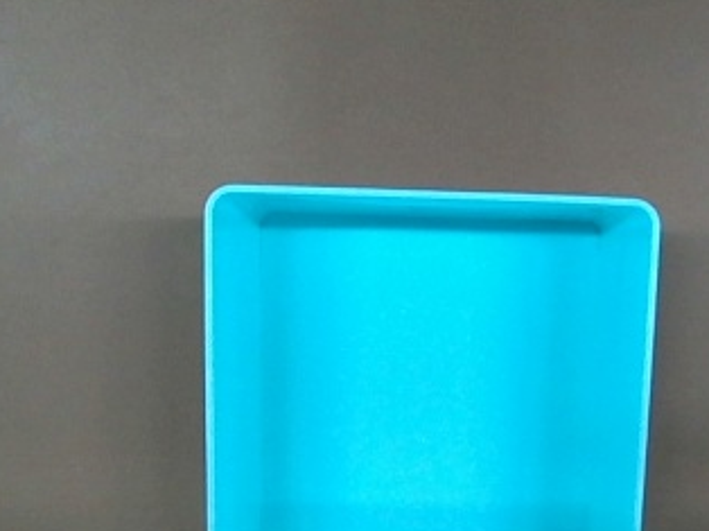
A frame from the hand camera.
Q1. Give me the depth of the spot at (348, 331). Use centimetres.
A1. That's 56.1 cm.

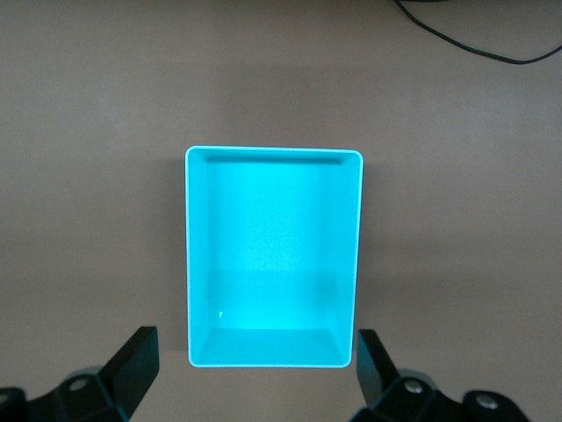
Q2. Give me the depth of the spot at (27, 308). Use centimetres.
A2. That's 57.3 cm.

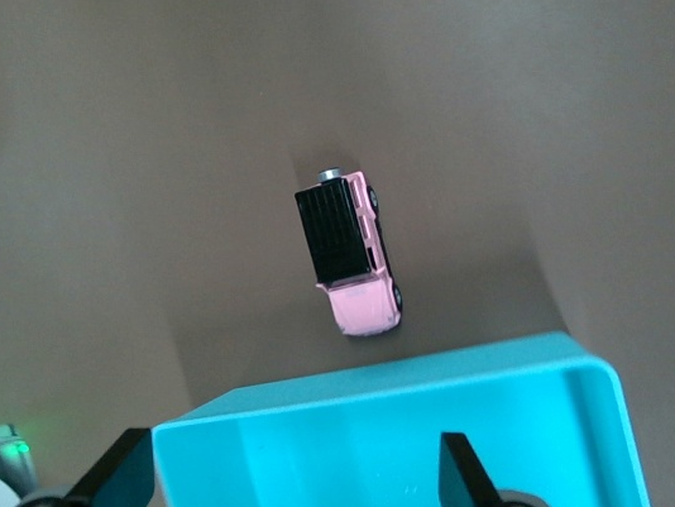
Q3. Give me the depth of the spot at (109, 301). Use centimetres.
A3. That's 45.2 cm.

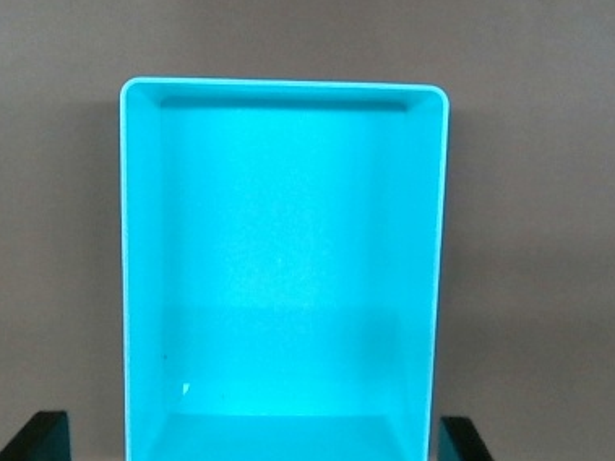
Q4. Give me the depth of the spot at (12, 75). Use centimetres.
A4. That's 53.7 cm.

